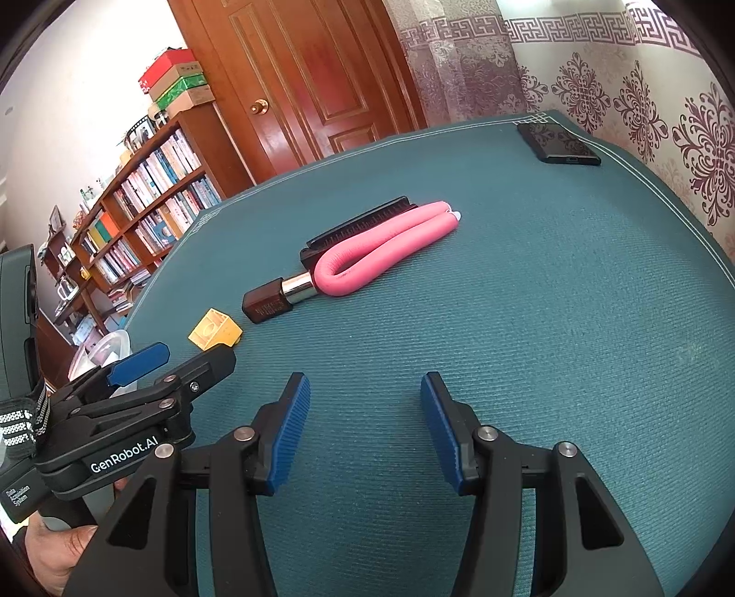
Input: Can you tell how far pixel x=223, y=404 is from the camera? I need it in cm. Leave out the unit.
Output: 16.3
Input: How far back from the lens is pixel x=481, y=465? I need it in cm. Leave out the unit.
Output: 6.6
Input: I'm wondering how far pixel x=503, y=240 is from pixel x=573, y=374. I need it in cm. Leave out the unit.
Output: 10.6
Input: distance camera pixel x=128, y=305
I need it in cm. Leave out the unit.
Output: 151.8
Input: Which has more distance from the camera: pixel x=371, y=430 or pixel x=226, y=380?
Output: pixel x=226, y=380
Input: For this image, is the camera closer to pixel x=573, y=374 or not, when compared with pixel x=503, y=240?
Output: Yes
